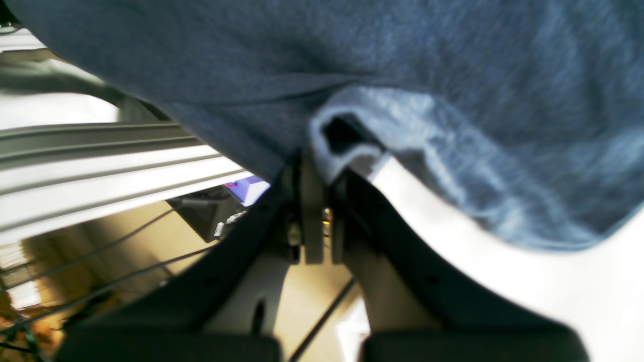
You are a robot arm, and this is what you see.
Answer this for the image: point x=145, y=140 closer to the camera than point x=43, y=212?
no
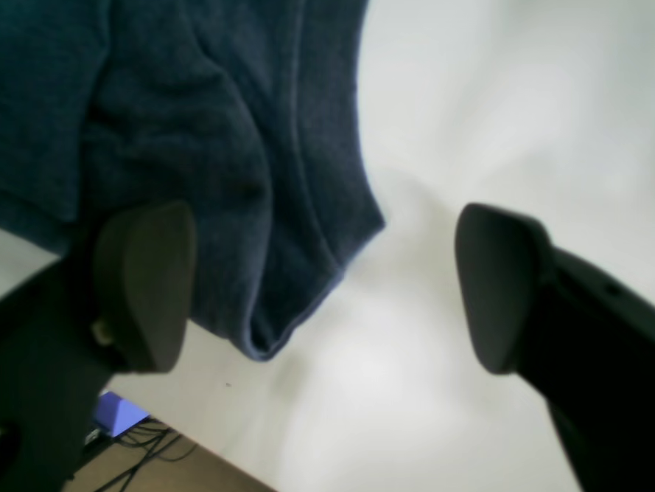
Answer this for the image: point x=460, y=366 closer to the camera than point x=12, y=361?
no
